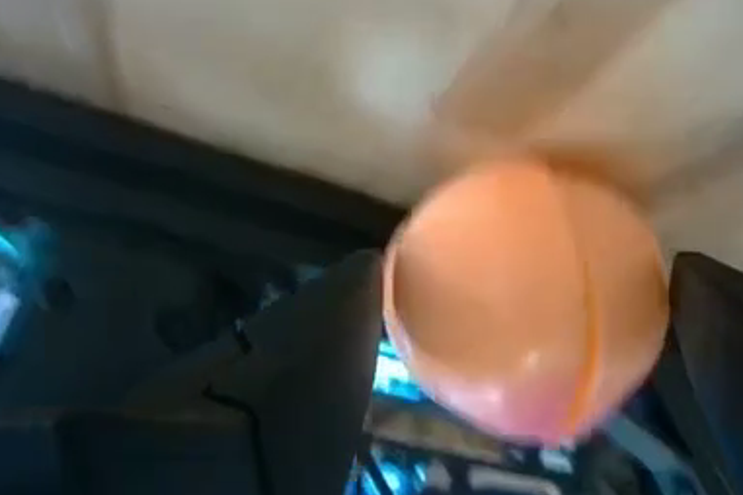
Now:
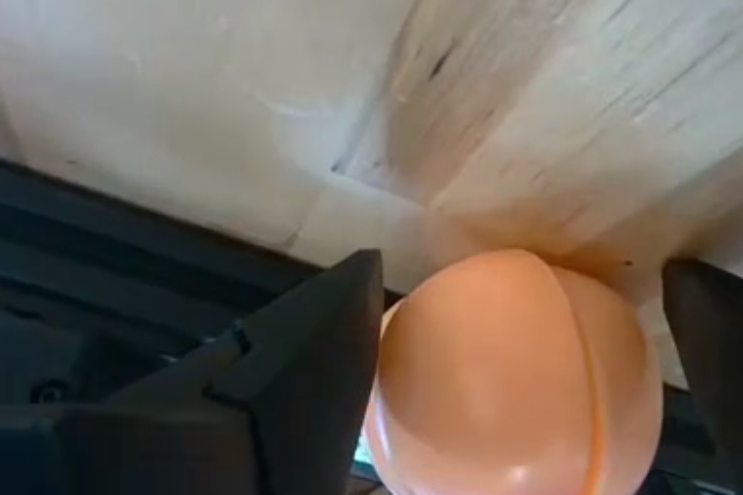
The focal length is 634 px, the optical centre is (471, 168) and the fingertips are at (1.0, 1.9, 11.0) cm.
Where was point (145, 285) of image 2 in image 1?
[239, 221]
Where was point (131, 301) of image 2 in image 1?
[228, 236]
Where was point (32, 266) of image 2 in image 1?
[139, 207]
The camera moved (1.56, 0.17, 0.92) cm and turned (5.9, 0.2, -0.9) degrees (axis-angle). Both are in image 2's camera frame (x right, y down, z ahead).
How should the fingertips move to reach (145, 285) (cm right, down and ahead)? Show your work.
In image 1: (239, 221)
Lens distortion: small
Corrected for the turn = (239, 221) rotated by (-5.9, -0.2, 0.9) degrees = (232, 284)
Shift in x = 232 - 145 = 87 px
Pixels from centre = 232 - 471 = -239 px
Depth = (focal length * move right - pixels from centre * move ahead) / shift = (634 * 1.56 - (-239) * 0.92) / 87 = (989.04 - (-219.88)) / 87 = 1208.92 / 87 = 13.9 cm
Right of the camera = (x - centre x) * depth / focal length = (145 - 471) * 13.9 / 634 = -7.1 cm
Down from the camera = (y - centre y) * depth / focal length = (285 - 168) * 13.9 / 634 = 2.6 cm
From the fingertips = (right, down, depth) - fingertips = (-7.1, 2.6, 13.9) - (1.0, 1.9, 11.0) = (-8.1, 0.7, 2.9) cm
If I closed now, would that point be between the fingertips? no
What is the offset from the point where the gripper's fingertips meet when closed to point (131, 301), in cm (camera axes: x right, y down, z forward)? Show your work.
In image 1: (228, 236)
Lens distortion: small
Corrected for the turn = (228, 236) rotated by (-5.9, -0.2, 0.9) degrees = (220, 299)
Shift in x = 220 - 131 = 89 px
Pixels from centre = 220 - 471 = -251 px
Depth = (focal length * move right - pixels from centre * move ahead) / shift = (634 * 1.56 - (-251) * 0.92) / 89 = (989.04 - (-230.92)) / 89 = 1219.96 / 89 = 13.7 cm
Right of the camera = (x - centre x) * depth / focal length = (131 - 471) * 13.7 / 634 = -7.3 cm
Down from the camera = (y - centre y) * depth / focal length = (301 - 168) * 13.7 / 634 = 2.9 cm
From the fingertips = (right, down, depth) - fingertips = (-7.3, 2.9, 13.7) - (1.0, 1.9, 11.0) = (-8.3, 1.0, 2.7) cm
If I closed now, would that point be between the fingertips? no
